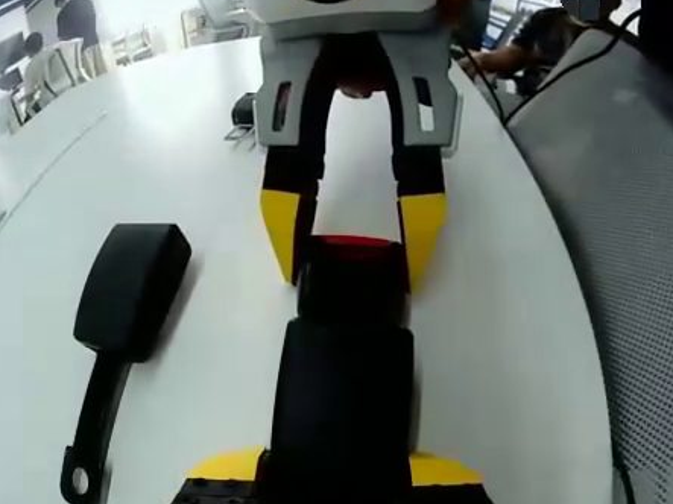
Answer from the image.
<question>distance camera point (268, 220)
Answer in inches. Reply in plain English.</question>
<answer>Somewhere near 6.2in.</answer>
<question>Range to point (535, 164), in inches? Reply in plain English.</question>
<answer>Point (535, 164) sits about 10.7in away.</answer>
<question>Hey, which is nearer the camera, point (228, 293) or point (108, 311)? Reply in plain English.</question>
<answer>point (108, 311)</answer>
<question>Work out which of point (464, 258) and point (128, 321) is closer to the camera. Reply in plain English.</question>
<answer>The closer one is point (128, 321).</answer>
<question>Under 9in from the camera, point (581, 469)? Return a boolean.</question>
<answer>True</answer>
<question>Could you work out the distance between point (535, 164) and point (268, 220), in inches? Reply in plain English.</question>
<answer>I get 10.6in.</answer>
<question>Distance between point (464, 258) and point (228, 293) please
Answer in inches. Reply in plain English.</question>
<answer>Straight line: 5.4in.</answer>
